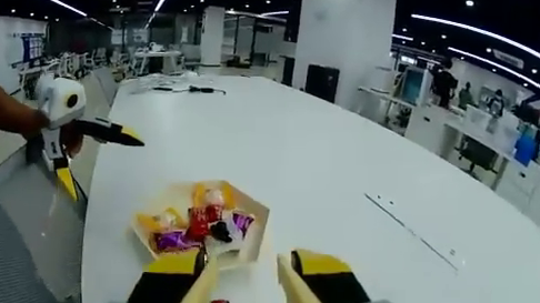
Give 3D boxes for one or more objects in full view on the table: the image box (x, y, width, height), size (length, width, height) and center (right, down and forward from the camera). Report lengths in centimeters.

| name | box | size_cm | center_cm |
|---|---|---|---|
| red candy bar | [187, 208, 22, 34] | [6.6, 2.9, 3.6] | [-10.9, 11.9, 33.8] |

